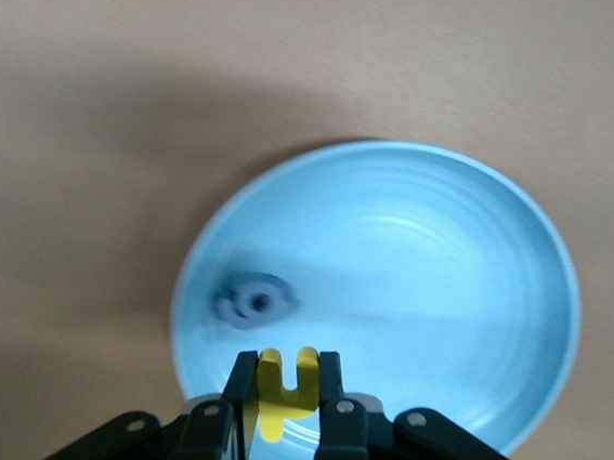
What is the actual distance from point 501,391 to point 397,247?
10.2 centimetres

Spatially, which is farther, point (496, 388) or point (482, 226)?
point (496, 388)

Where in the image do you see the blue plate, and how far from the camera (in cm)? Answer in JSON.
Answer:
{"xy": [433, 274], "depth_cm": 21.7}

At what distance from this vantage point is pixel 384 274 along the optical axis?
0.217 metres

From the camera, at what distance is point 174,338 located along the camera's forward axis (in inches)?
7.94

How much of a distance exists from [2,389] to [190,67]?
0.207 m

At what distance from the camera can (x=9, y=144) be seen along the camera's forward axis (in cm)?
20.0

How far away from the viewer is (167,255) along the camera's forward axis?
0.217 metres

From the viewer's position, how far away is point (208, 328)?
0.710 ft

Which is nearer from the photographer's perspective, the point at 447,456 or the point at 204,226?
the point at 447,456

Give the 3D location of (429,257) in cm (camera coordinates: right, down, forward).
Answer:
(6.3, 1.4, 21.4)

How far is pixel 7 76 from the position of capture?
19.2cm

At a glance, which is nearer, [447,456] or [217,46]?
[447,456]

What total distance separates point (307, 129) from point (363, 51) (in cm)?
4.4

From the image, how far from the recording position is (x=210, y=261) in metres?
0.200

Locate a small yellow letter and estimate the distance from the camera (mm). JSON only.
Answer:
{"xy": [276, 419], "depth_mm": 157}

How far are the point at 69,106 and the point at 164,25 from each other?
0.193 ft

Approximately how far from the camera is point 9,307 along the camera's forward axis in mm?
225

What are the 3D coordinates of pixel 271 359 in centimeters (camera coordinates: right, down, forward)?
(-1.3, 4.7, 15.3)
